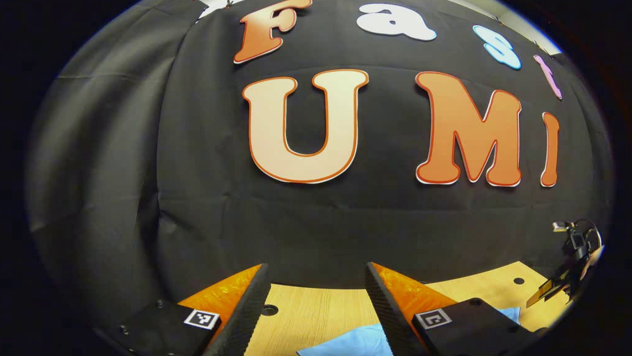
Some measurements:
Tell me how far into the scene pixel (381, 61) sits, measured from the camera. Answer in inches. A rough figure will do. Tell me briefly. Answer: The camera sees pixel (381, 61) at a depth of 16 in.
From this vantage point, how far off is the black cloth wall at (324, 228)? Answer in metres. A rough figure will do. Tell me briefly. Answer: The camera sees the black cloth wall at (324, 228) at a depth of 0.49 m.
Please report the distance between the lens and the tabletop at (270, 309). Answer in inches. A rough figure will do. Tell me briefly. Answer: The distance between the lens and the tabletop at (270, 309) is 16 in.
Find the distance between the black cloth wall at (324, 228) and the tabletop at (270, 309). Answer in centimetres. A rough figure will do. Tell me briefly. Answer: distance from the black cloth wall at (324, 228) to the tabletop at (270, 309) is roughly 31 cm
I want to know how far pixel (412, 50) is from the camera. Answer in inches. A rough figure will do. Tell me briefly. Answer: Pixel (412, 50) is at a depth of 15 in.
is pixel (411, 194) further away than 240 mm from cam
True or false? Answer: true
